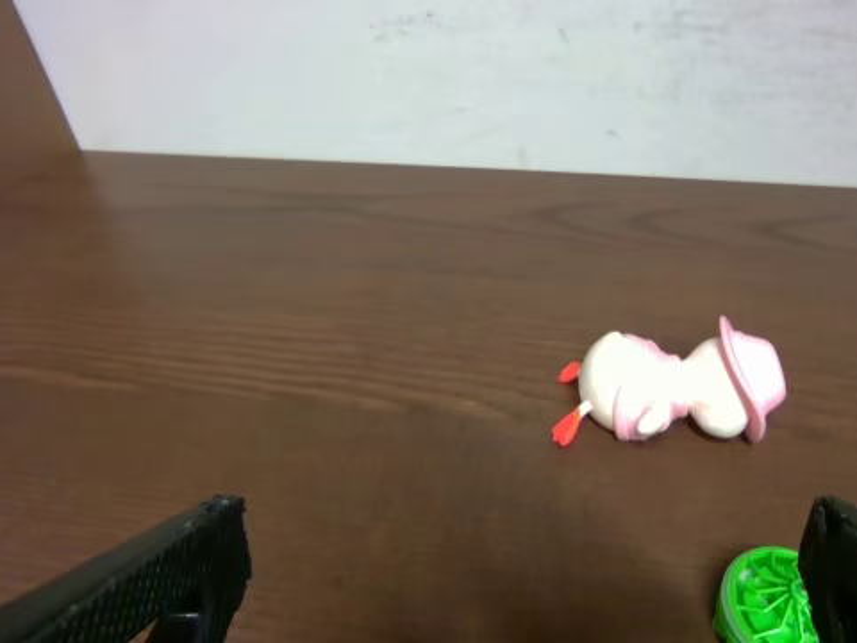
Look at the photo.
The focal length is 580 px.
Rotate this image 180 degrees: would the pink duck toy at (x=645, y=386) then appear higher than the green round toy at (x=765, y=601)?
No
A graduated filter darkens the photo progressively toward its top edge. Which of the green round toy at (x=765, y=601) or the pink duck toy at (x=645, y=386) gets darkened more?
The pink duck toy
